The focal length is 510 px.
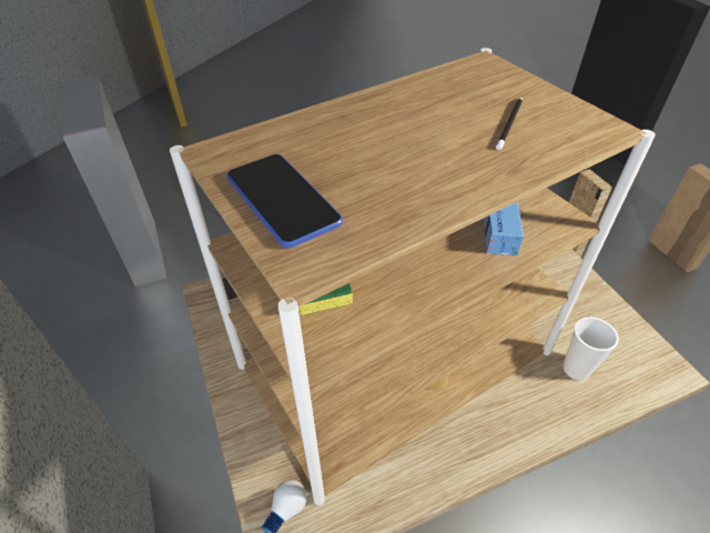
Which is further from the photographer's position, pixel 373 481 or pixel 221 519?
pixel 221 519

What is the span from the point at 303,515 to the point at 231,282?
1.257 ft

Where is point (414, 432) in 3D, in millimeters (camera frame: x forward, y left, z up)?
(858, -100, -280)

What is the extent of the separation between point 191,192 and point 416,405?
52.3cm

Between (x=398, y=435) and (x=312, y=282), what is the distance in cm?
48.6

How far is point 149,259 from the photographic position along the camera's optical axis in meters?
2.040

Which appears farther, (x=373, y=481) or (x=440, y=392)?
(x=440, y=392)

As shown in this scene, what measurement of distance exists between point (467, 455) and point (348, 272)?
51.4 cm

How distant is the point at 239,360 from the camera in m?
0.935

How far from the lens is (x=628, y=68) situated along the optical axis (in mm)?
2489

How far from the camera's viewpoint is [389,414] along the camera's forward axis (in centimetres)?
88.1

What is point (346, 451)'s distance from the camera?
83.6 centimetres

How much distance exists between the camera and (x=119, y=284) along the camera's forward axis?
2.122 metres

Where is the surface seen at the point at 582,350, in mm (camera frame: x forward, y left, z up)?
(869, -391, -143)

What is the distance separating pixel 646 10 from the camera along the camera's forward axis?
231.7 cm

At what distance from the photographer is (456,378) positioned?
93.0 centimetres

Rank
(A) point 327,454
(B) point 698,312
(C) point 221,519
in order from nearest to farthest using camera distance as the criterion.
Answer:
1. (A) point 327,454
2. (C) point 221,519
3. (B) point 698,312
